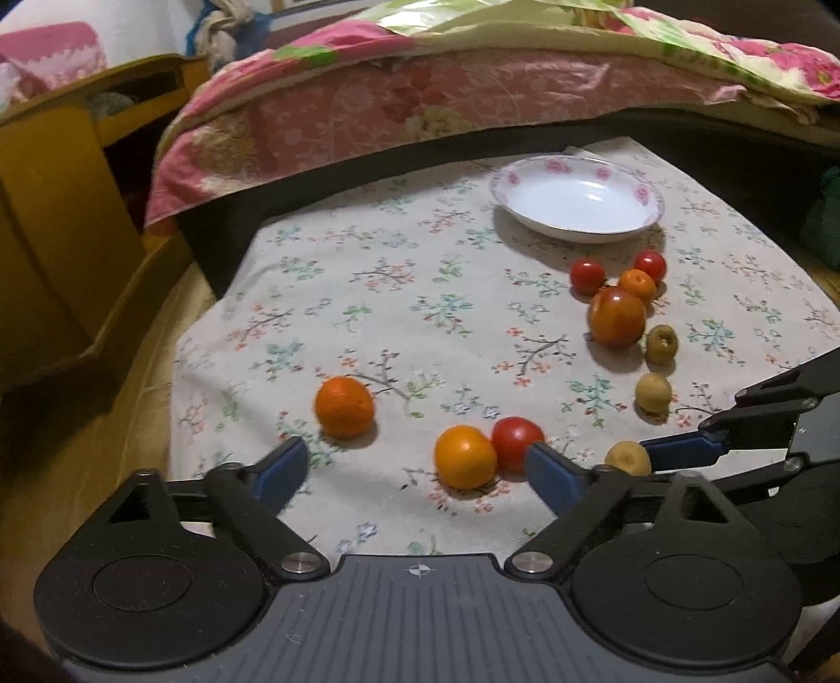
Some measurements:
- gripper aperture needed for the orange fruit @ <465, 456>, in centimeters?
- Something like 3.1 cm.
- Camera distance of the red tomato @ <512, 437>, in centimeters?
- I'd say 19.6 cm.
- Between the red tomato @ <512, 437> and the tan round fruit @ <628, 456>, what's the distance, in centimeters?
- 6.3 cm or so.
